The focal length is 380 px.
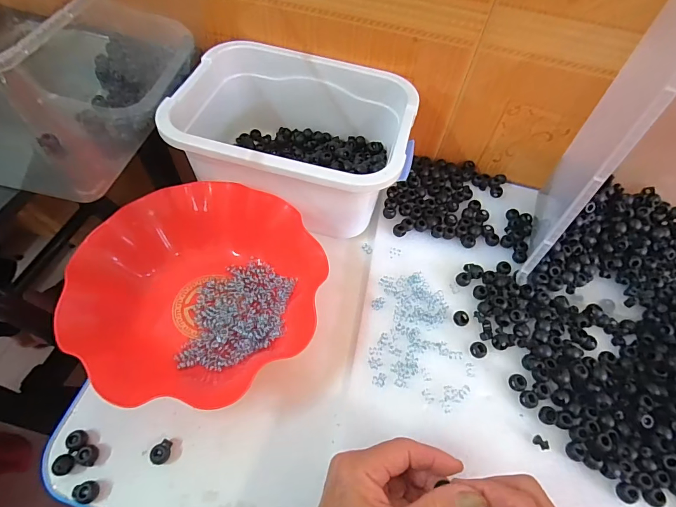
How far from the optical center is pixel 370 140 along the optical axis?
1.688ft

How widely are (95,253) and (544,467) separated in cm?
45.3

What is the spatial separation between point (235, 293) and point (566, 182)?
39.3 centimetres

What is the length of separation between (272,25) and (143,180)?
0.946 ft

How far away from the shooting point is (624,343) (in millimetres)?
399

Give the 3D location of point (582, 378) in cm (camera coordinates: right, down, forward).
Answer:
(23.0, 11.7, 36.1)

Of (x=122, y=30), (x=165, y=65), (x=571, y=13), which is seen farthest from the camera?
(x=122, y=30)

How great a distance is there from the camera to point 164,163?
58.0cm

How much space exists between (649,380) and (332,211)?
0.349 metres

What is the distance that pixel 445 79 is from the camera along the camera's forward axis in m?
0.449

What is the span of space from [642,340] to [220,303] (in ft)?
1.431

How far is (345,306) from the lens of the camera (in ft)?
1.373

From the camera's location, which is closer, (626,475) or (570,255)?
(626,475)

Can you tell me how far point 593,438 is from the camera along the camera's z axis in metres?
0.337

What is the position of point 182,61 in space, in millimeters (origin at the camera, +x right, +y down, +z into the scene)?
(-178, -219, 438)

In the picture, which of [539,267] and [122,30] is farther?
[122,30]

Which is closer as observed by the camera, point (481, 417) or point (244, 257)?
point (481, 417)

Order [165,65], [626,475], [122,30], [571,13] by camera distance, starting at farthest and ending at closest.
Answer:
[122,30], [165,65], [571,13], [626,475]

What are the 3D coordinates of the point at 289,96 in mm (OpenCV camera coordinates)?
(-64, -205, 502)

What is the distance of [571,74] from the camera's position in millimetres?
406

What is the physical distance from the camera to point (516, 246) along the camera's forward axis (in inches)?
17.91

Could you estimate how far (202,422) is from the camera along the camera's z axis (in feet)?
1.128

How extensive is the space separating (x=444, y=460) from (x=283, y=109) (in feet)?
1.467
